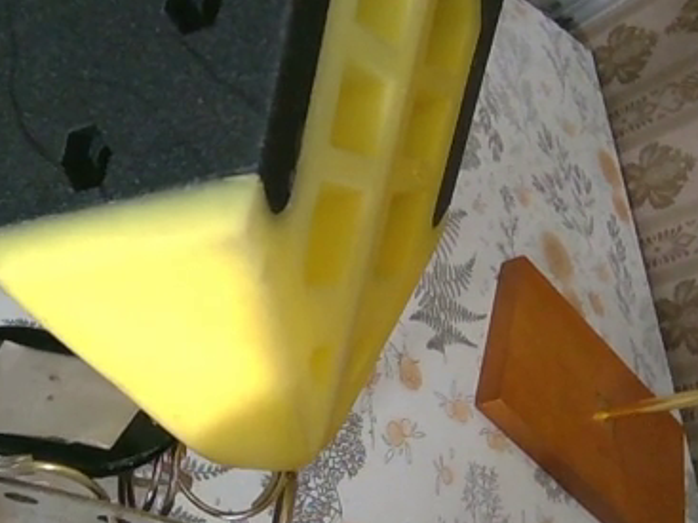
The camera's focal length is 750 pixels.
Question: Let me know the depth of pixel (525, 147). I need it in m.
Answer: 0.62m or so.

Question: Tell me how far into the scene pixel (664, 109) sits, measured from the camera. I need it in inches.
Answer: Somewhere near 30in.

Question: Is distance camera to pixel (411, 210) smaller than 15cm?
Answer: Yep

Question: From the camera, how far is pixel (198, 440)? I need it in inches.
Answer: About 3in from the camera.

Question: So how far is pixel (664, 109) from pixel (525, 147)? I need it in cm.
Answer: My estimate is 21cm.

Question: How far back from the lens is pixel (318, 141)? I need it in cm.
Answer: Approximately 6cm.

